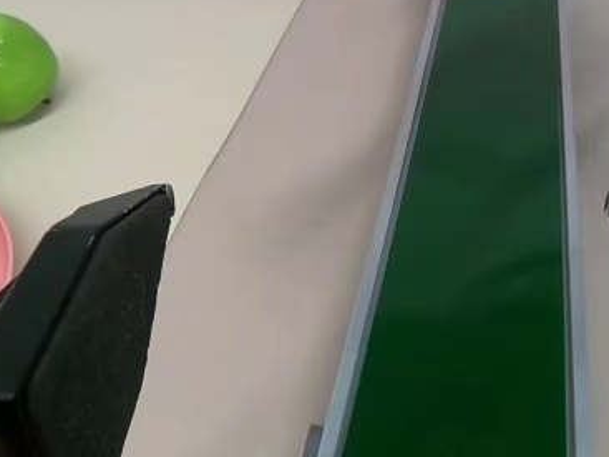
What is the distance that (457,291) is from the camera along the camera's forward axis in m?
0.27

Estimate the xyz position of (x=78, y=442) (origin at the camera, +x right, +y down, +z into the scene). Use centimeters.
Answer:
(-2.3, 2.2, 7.1)

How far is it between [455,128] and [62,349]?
30.2 centimetres

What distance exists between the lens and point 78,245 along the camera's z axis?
76 millimetres

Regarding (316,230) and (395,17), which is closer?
(316,230)

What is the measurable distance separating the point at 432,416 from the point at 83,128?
1.109 feet

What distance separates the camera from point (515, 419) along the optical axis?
23.2cm

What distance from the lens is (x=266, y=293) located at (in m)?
0.37

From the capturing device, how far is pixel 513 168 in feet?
1.05

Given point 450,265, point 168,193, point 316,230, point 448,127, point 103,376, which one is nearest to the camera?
point 103,376

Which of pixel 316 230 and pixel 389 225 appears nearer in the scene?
pixel 389 225

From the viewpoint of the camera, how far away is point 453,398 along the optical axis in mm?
240

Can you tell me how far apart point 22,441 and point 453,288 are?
230 mm

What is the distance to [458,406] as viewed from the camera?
0.780 feet

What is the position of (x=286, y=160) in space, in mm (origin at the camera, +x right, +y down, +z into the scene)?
(-12, -46, 441)

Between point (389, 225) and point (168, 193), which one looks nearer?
point (168, 193)

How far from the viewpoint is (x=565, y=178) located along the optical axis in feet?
1.03

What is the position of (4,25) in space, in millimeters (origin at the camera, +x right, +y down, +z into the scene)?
(-208, -140, 448)

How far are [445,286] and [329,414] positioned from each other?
0.07m

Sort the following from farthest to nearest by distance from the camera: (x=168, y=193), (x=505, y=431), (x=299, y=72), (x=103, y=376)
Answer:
1. (x=299, y=72)
2. (x=505, y=431)
3. (x=168, y=193)
4. (x=103, y=376)

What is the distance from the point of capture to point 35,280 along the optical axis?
7.1cm

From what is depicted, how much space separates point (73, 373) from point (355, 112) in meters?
0.42

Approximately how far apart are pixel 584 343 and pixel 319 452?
10.9cm
